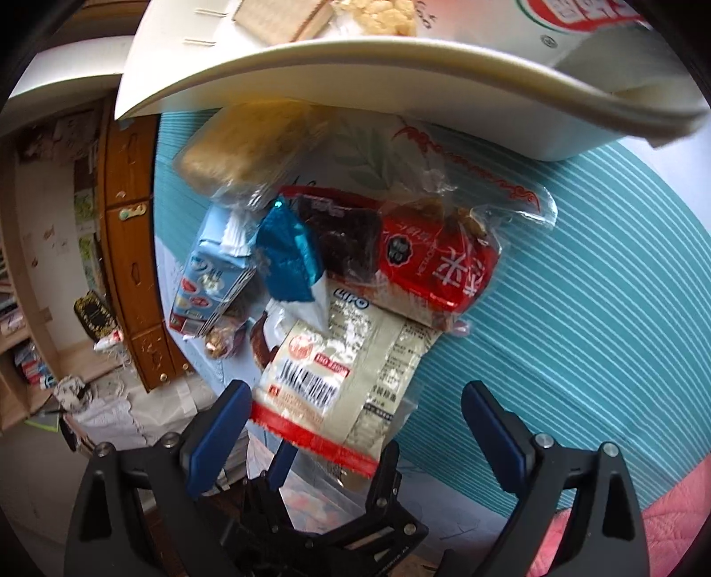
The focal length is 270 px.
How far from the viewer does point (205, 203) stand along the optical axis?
0.699 feet

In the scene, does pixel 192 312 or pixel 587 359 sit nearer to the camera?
pixel 587 359

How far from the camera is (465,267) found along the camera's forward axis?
3.37 inches

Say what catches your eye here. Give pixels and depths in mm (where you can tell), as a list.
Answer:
- white basket [400, 80]
- teal packet [289, 258]: 90 mm
- red packet [436, 266]: 86 mm
- bread bag [249, 147]: 100 mm

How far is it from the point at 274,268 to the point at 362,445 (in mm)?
87

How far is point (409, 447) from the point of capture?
0.17 m

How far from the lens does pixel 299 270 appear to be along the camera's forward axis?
9.0 centimetres

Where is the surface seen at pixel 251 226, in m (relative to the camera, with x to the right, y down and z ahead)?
(-0.055, -0.042, 0.131)

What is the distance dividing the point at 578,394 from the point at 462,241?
0.10 metres

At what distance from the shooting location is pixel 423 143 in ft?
0.34

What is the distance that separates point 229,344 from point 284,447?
0.10m

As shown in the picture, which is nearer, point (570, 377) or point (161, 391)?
point (570, 377)

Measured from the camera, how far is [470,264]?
86 mm

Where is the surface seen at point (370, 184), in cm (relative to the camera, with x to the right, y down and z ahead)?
(0.7, -6.0, 12.4)

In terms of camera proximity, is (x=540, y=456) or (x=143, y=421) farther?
(x=143, y=421)

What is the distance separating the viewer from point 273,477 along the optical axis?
0.637ft

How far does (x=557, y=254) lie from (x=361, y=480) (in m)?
0.17

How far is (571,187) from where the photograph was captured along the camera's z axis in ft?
0.24
